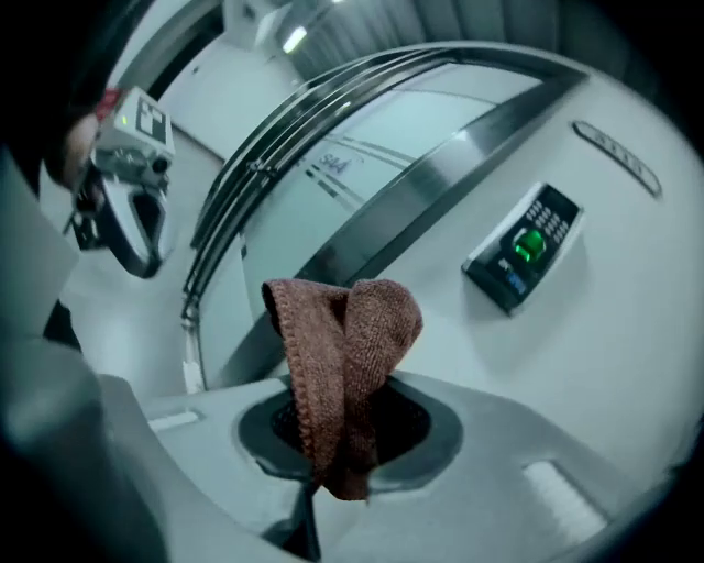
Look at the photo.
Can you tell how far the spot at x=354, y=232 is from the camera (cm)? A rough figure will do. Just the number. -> 25
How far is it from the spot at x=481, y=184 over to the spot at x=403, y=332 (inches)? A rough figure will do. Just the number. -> 11
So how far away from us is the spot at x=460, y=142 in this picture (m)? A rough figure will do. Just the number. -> 0.20
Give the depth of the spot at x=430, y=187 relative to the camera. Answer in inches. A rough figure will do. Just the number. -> 8
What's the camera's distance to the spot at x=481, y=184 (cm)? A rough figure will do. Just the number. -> 20
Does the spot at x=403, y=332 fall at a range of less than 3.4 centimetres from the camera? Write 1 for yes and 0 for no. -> 0
